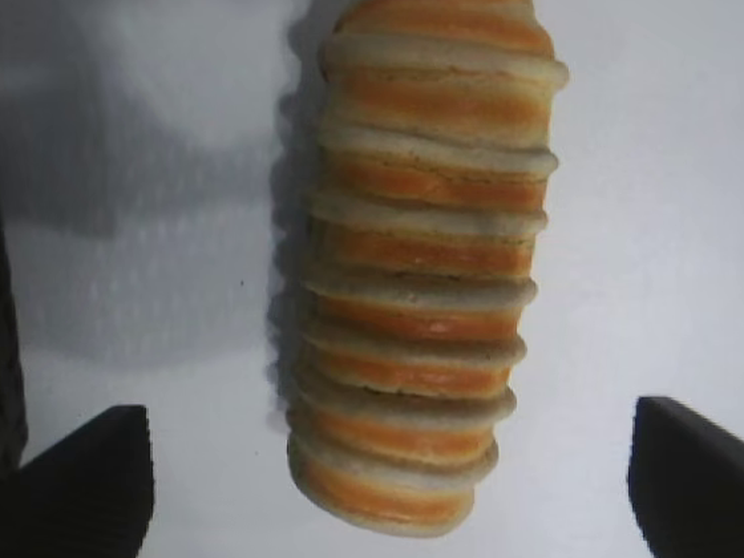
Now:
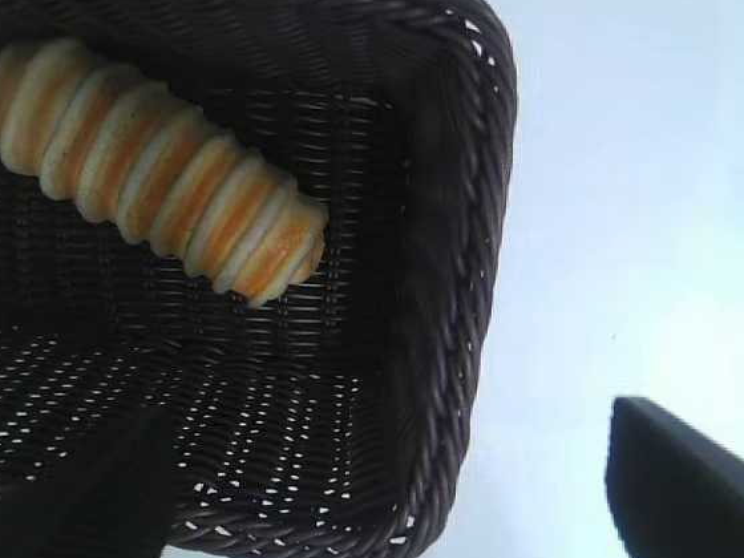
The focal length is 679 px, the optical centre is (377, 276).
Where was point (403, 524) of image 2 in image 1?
out of view
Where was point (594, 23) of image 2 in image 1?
out of view
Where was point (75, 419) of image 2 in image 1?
out of view
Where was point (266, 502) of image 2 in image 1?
out of view
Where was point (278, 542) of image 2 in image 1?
out of view
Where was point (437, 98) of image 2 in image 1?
out of view
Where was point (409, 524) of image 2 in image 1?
out of view
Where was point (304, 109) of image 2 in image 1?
out of view
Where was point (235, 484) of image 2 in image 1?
out of view
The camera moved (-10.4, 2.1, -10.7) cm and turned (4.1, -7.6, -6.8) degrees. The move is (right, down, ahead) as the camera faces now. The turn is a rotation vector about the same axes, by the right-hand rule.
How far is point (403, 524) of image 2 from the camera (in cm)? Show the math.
Same point in image 1: out of view, so can't triangulate
Estimated depth ≈ 21.9 cm
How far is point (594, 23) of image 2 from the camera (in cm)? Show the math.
Same point in image 1: out of view, so can't triangulate
Estimated depth ≈ 29.2 cm
